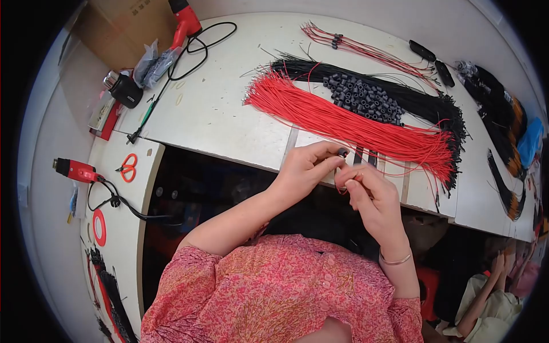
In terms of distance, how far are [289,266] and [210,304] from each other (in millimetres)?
121

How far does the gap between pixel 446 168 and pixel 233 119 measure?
0.502 metres

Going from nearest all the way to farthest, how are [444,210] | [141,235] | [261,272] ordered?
[261,272] < [444,210] < [141,235]

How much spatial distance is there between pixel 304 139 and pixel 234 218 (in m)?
0.191

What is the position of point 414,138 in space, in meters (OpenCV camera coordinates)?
(0.270, -0.084, 0.293)

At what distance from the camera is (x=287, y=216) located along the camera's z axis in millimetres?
391

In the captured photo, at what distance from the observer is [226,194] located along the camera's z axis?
995 millimetres

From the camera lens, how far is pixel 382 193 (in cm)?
19.8

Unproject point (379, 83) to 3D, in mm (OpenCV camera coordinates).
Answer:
(214, -221, 325)

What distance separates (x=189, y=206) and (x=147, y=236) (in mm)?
288

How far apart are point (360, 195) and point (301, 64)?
310mm

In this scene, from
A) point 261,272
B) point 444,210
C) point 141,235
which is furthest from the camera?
point 141,235

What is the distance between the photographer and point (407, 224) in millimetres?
785

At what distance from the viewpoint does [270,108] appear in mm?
336

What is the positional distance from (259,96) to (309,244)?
0.319 meters

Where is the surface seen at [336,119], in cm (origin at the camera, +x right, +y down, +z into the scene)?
(9.5, -11.2, 31.7)

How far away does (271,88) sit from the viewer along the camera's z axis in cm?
33.8

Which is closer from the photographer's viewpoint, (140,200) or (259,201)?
(259,201)

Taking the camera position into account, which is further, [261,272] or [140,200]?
[140,200]

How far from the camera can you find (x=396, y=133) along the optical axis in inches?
11.72

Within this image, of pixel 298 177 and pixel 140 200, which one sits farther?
pixel 140 200

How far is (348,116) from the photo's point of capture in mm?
317

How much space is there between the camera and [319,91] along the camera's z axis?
34.8 cm
